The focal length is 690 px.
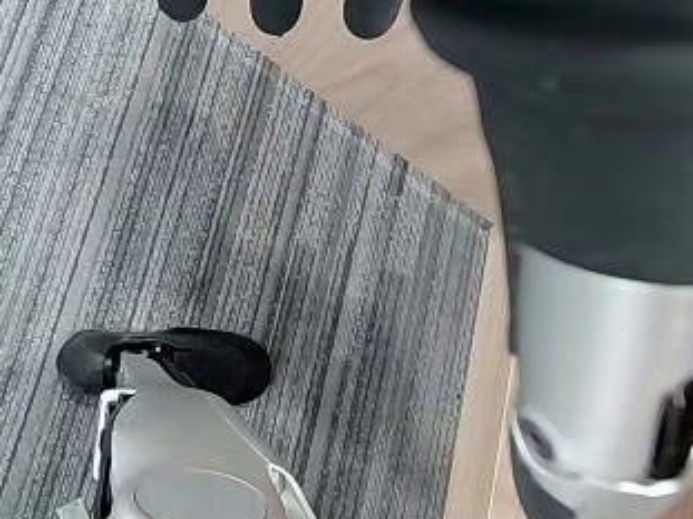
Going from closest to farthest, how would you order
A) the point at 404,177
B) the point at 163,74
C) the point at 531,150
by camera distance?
1. the point at 531,150
2. the point at 163,74
3. the point at 404,177

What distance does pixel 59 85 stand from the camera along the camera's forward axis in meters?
0.559

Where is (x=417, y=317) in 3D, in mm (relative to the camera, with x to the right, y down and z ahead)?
(66, 53, 695)

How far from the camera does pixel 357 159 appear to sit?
0.677m

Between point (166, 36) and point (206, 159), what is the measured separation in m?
0.120

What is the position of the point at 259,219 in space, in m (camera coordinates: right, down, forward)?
(-0.079, -0.038, 0.631)

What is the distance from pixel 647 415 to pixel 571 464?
1.2cm

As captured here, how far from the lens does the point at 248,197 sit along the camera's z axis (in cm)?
62.8

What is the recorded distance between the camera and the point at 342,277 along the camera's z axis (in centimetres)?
66.3

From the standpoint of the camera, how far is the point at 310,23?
53.4cm

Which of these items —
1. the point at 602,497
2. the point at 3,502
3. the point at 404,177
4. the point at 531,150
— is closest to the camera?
the point at 531,150

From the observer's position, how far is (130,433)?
1.054 ft

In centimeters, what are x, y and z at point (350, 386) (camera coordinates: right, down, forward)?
(0.2, 11.5, 66.1)

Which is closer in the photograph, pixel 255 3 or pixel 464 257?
pixel 255 3

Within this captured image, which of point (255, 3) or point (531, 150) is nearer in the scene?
point (531, 150)

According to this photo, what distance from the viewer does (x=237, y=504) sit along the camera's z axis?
0.927ft

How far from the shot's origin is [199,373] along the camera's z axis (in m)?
0.581

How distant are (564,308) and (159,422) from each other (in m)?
0.293

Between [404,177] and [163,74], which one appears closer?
[163,74]

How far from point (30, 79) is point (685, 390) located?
583 millimetres

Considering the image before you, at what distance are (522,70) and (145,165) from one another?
56.2cm

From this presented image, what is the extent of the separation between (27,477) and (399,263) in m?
0.380

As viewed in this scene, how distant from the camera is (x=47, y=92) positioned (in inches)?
21.87
